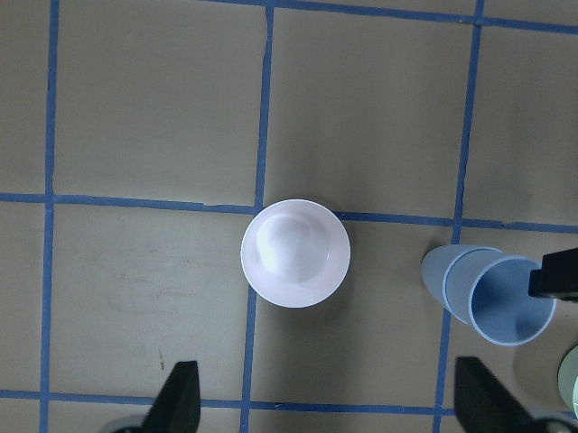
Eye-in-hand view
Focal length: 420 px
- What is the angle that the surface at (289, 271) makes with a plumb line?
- 89°
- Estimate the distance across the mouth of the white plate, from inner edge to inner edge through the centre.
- 11.3 cm
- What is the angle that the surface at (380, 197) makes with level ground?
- 0°
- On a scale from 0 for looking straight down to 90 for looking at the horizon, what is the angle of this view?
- 5°
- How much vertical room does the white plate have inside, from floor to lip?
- 3.9 cm
